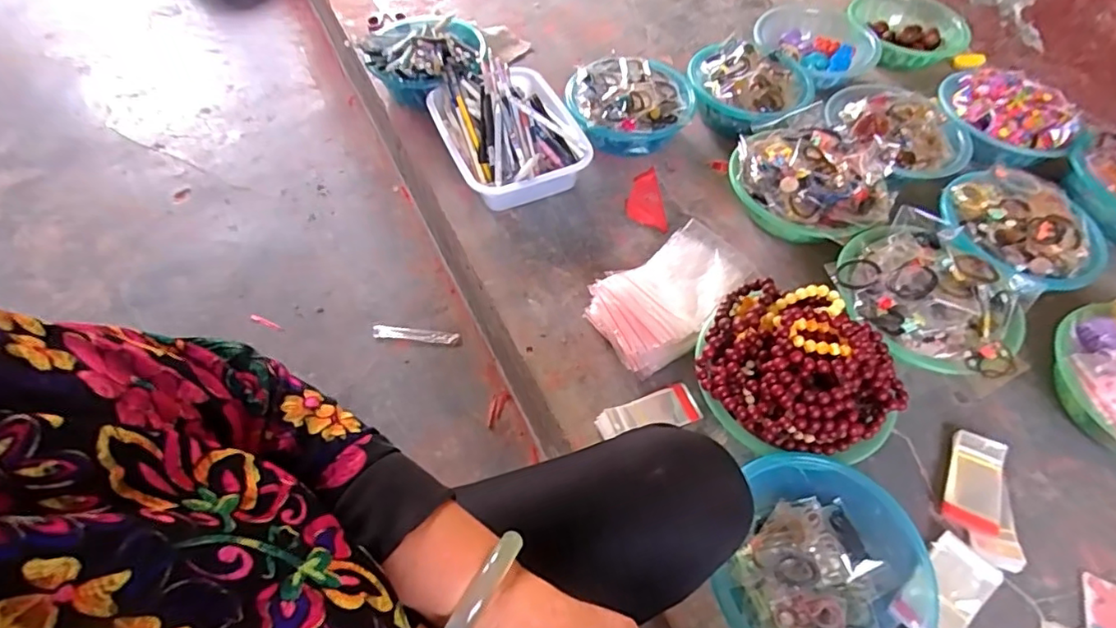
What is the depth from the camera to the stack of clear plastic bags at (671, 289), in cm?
81.1
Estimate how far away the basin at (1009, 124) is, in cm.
100.7
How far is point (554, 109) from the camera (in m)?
0.911
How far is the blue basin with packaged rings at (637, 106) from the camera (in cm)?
101.5
